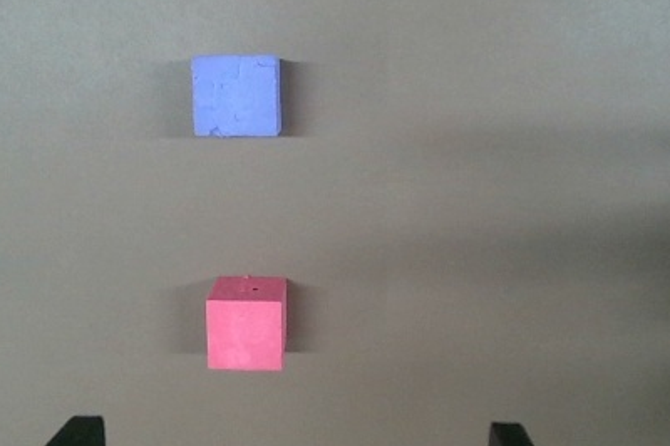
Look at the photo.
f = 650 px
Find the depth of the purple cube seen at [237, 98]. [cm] Roughly 47.9cm.
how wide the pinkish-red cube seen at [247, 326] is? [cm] Roughly 6.4cm.
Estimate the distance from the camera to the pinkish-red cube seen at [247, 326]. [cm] Roughly 51.5cm.
